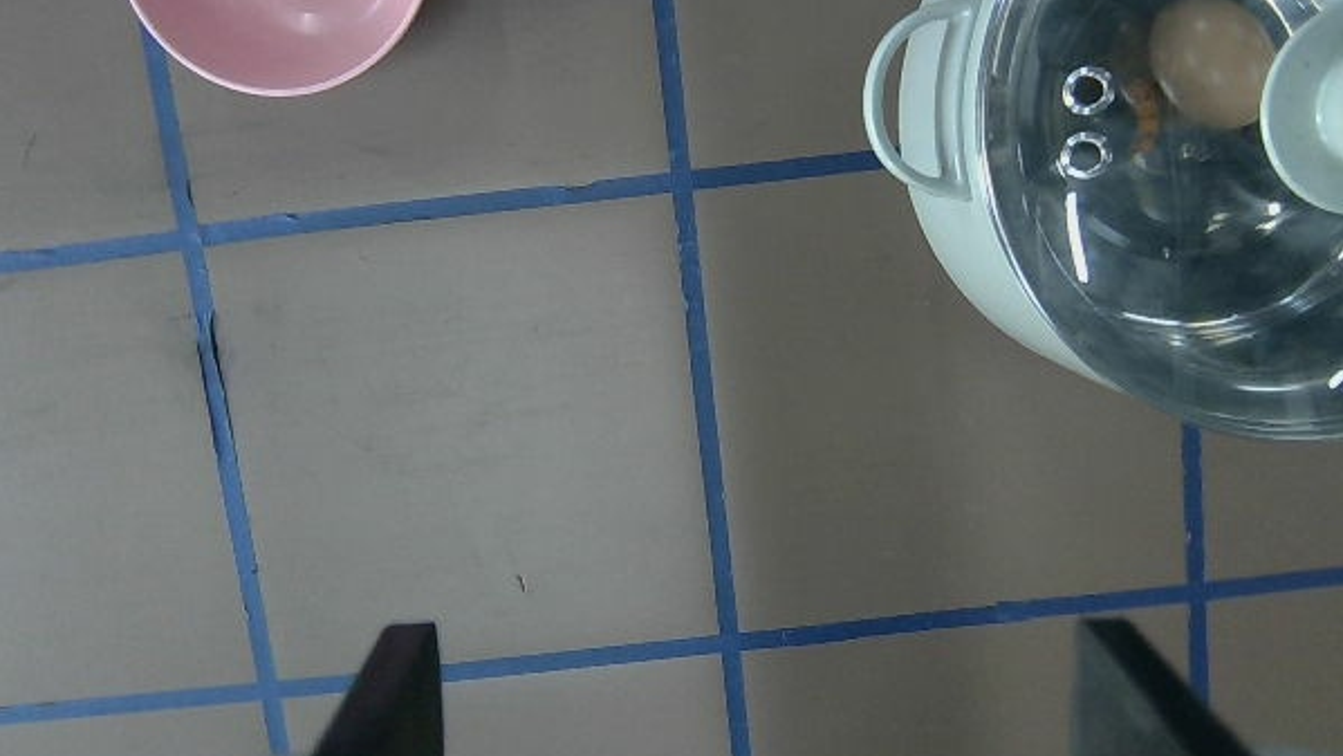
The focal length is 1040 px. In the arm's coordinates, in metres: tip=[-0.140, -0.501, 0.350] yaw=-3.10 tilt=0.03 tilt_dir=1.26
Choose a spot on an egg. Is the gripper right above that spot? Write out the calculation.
Egg: pixel (1209, 50)
Spot straight below the gripper: (702, 296)
Error right in the image ≈ 0.202 m
Error up in the image ≈ 0.110 m
Image right, in the arm's axes = (cos(yaw), sin(yaw)) = (cos(-3.10), sin(-3.10)) = (-0.999, -0.042)
Image up, in the arm's axes = (-sin(yaw), cos(yaw)) = (0.042, -0.999)
Move = error right × image right + error up × image up = 0.202 × (-0.999, -0.042) + 0.110 × (0.042, -0.999) = (-0.197, -0.118) m
Goal = tip + move = (-0.140, -0.501) + (-0.197, -0.118) = (-0.337, -0.619) m
Distance to move = √((-0.197)² + (-0.118)²) = 0.230 m
Lined up (within 0.02 m)? 0.230 ≥ 0.02, so no
